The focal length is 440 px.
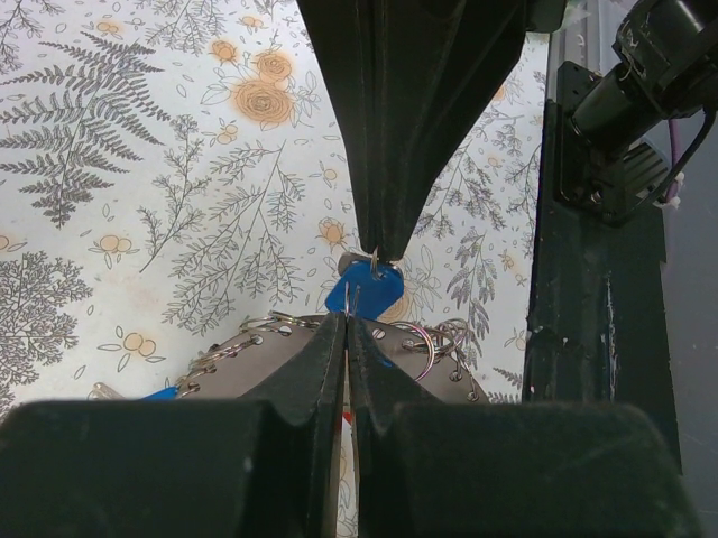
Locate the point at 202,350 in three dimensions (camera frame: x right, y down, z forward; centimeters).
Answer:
(-8.0, 4.2, 23.9)

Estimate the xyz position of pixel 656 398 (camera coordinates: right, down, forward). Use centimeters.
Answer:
(22.2, 9.1, 31.5)

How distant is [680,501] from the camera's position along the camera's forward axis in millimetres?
29

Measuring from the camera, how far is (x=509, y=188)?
0.364 metres

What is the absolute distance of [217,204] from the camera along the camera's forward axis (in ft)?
0.916

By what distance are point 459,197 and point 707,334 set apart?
0.238m

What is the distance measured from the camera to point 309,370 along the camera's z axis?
0.094m

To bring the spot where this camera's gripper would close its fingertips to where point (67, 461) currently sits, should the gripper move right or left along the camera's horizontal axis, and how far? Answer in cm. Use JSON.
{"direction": "left", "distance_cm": 1.8}

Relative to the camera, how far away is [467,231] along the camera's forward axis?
1.085ft

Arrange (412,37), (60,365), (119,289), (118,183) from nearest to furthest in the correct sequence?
1. (412,37)
2. (60,365)
3. (119,289)
4. (118,183)

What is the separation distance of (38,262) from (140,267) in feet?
0.166

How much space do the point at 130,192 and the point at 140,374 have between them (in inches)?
4.43

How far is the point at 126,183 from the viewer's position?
0.878 ft

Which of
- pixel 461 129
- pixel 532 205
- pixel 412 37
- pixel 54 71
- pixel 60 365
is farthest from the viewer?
pixel 532 205

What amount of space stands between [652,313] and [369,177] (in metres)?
0.336

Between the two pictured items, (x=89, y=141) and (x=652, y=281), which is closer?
(x=89, y=141)

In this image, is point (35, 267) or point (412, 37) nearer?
point (412, 37)

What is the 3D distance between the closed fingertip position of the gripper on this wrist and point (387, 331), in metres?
0.016

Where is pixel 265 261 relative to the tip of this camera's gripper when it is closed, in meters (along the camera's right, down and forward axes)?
(-0.051, -0.025, 0.123)

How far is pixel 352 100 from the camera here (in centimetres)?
10.9

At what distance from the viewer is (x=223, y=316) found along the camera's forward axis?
25.0 cm

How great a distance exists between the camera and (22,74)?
279 mm

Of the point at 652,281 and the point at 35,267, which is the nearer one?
the point at 35,267

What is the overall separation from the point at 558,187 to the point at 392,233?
0.304m

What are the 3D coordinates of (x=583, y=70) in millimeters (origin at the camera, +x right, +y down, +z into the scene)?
(250, -218, 466)

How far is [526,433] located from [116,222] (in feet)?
0.893

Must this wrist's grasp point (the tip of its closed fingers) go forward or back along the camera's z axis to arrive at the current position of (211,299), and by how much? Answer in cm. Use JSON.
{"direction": "forward", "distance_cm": 10.3}
